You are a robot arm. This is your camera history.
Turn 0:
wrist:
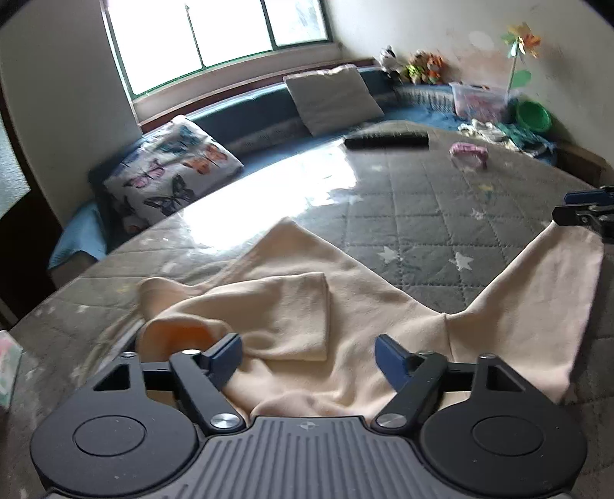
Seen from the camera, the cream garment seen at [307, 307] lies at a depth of 24cm.
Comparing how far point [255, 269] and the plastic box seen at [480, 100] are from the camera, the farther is the plastic box seen at [480, 100].
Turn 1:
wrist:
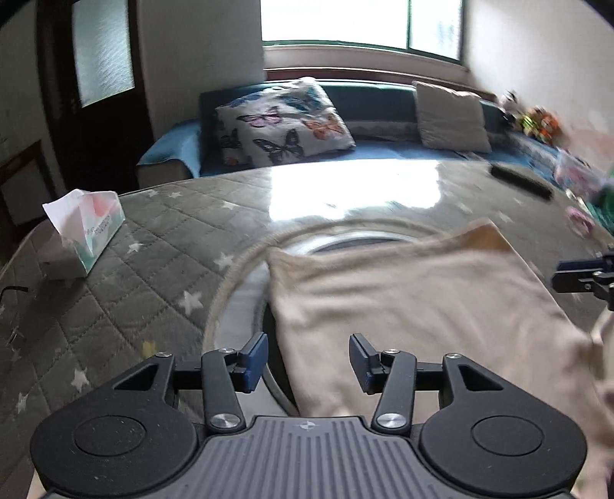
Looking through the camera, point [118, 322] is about 22cm away.
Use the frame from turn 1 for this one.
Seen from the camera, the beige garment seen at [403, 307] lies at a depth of 24cm.
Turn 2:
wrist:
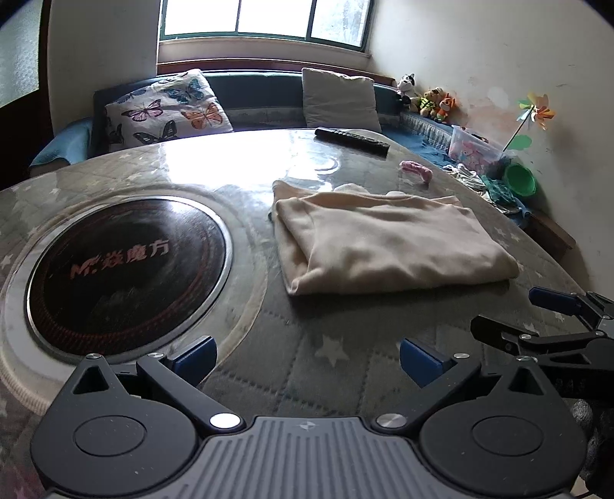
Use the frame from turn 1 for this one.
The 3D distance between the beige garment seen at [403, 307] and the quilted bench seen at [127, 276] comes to 29cm.
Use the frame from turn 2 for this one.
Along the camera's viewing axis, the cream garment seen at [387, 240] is 27cm out.
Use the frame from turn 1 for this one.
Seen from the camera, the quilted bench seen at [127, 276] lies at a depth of 27cm.
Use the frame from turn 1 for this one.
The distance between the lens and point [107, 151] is 162cm.
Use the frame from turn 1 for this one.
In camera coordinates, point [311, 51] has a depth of 187cm.
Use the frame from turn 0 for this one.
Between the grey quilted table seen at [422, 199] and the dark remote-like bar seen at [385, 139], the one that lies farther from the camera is the dark remote-like bar.
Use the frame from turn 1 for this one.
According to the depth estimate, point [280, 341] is 21cm from the camera.
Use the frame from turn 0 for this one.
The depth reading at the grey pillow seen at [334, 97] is 168cm.
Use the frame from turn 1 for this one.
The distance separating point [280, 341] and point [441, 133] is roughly 196cm.
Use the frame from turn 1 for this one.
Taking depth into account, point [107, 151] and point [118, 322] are 216cm apart.
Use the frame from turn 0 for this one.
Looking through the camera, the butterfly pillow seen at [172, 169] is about 124cm away.
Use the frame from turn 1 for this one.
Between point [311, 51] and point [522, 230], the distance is 236cm.
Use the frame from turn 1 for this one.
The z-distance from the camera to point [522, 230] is 34cm.
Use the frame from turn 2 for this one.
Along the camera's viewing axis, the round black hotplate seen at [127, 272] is 23cm out.
